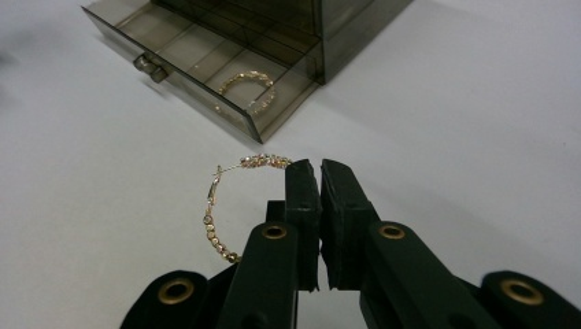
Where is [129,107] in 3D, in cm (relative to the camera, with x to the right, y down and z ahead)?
(-12.6, -4.4, 23.2)

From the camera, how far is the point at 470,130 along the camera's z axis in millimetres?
178

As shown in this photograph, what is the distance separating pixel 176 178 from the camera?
18.9cm

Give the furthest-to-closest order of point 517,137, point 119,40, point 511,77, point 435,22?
point 119,40 > point 435,22 > point 511,77 > point 517,137

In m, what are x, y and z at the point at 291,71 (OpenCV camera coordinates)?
(0.001, -0.057, 0.184)

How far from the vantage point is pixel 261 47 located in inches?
9.29

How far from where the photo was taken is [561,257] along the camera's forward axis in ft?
0.444

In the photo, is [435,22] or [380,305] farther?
[435,22]

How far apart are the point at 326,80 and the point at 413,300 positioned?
181 mm

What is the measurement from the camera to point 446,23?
0.233m

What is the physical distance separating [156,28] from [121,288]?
0.240m

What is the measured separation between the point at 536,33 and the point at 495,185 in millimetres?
138

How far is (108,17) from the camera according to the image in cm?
28.3

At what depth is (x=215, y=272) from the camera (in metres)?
0.152

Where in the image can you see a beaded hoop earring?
[222, 206]

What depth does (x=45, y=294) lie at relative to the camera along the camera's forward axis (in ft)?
0.525

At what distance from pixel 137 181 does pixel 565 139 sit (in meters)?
0.256

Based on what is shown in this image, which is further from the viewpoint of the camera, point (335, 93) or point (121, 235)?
point (335, 93)
